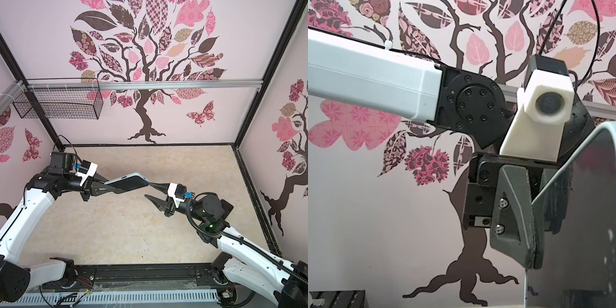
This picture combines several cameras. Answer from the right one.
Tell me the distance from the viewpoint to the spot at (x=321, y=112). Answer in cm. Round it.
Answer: 72 cm
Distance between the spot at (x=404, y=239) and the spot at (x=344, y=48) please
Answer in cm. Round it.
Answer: 49 cm
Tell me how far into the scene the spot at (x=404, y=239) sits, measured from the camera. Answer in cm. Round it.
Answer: 77 cm
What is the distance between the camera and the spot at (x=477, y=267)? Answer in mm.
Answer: 786 mm
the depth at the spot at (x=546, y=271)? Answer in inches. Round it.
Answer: 7 in
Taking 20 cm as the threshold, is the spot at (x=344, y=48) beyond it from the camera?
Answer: Yes
